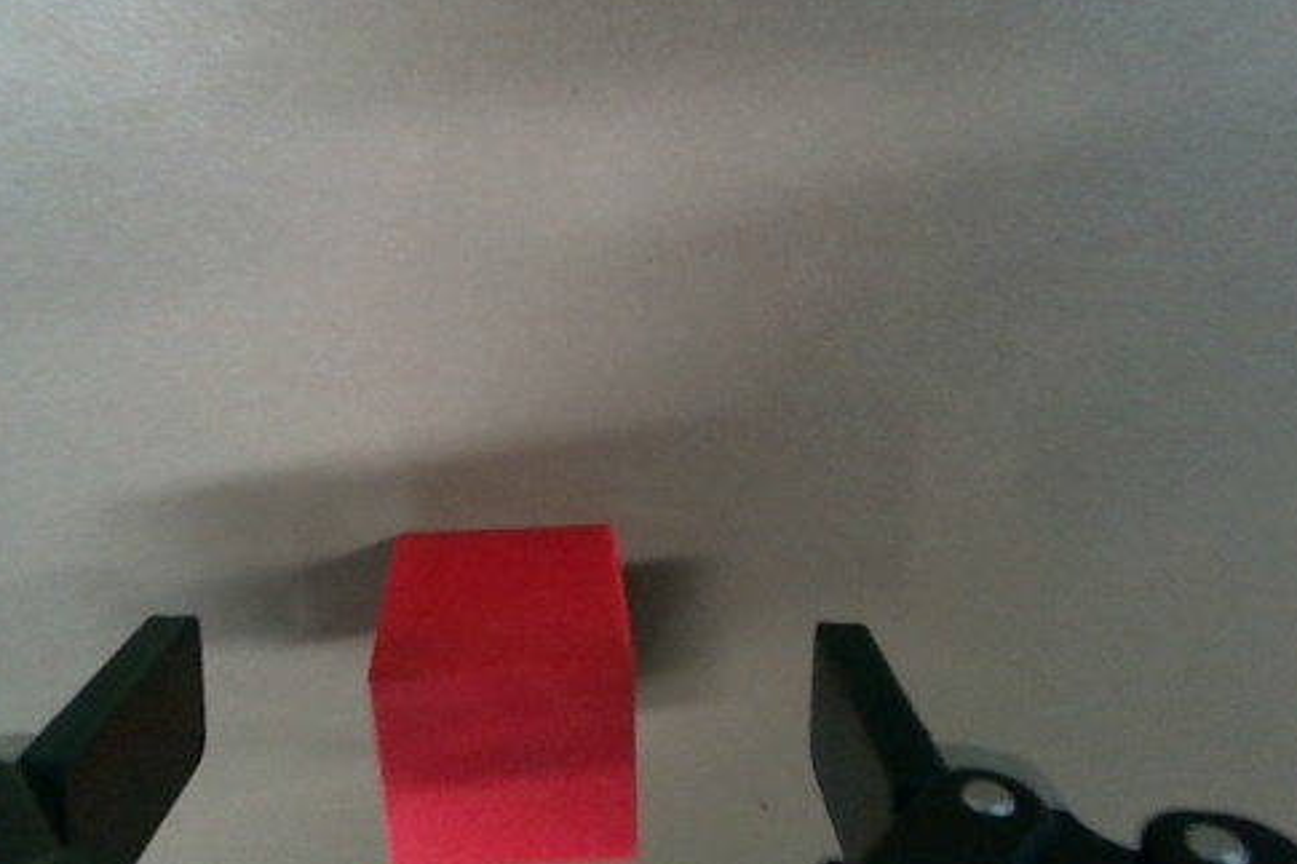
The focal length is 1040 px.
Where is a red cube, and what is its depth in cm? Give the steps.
Location: (506, 731)
Opposite edges: (373, 706), (635, 694)
Span in pixels = √((635 - 373)² + (706 - 694)²) = 262 px
Physical span ≈ 3.2 cm
Distance = focal length · physical span / span in pixels = 1040 · 3.2 / 262 = 12.7 cm
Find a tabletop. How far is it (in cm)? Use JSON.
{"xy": [784, 41], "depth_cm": 13.2}
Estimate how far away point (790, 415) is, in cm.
14.8
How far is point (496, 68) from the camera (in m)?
0.132
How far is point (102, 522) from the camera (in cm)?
15.0
